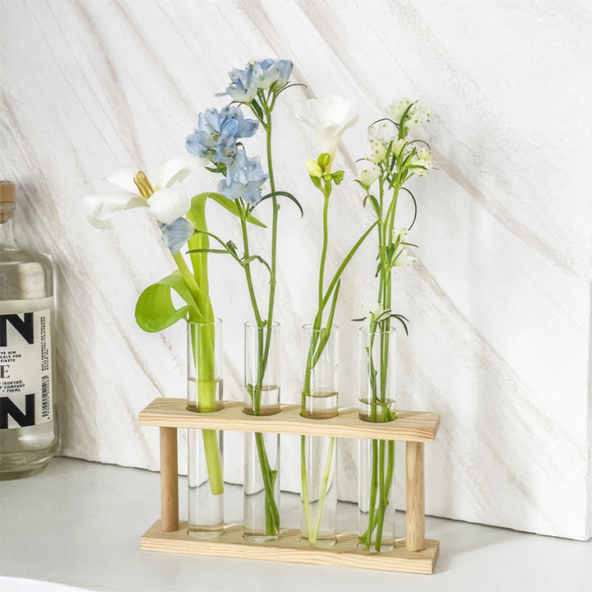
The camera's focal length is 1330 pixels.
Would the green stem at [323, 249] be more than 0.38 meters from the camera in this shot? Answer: yes
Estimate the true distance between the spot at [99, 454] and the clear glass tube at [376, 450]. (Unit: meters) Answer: 0.296 meters
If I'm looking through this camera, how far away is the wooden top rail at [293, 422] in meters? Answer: 0.894 meters
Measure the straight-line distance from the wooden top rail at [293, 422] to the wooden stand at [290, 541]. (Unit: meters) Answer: 0.090 meters
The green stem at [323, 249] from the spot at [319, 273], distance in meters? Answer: 0.068 meters
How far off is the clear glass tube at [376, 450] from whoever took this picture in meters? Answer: 0.902 meters
